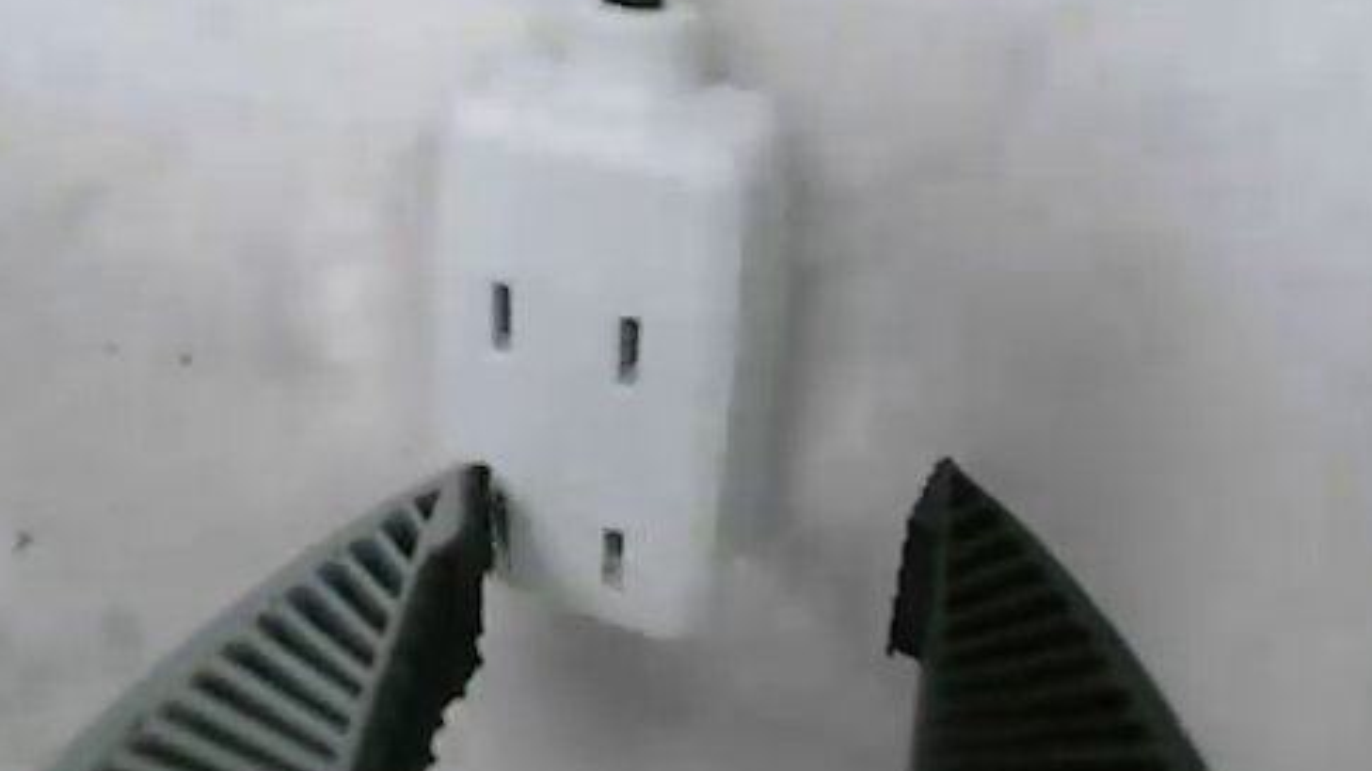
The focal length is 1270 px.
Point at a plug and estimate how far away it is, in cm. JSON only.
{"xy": [614, 187], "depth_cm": 10.5}
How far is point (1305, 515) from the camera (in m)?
0.145
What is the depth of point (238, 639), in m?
0.098
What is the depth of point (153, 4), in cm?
11.1
